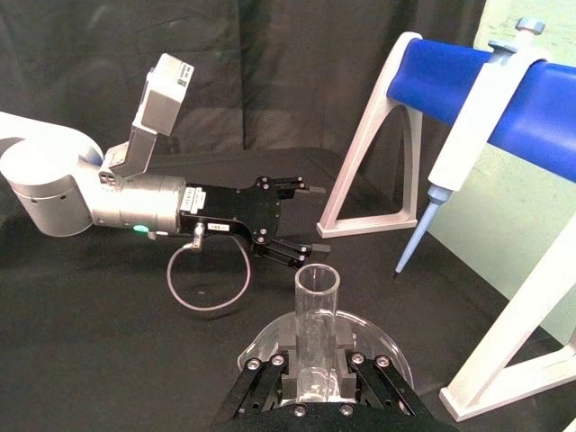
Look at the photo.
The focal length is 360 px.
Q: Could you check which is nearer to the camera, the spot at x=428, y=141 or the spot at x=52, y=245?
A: The spot at x=52, y=245
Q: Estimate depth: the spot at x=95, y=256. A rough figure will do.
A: Approx. 18 inches
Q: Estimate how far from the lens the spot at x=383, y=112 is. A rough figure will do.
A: Approx. 17 inches
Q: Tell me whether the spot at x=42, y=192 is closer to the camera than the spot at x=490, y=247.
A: Yes
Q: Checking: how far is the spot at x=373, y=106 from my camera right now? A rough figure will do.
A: Approx. 17 inches
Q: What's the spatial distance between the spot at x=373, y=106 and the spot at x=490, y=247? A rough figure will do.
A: Approx. 21 inches
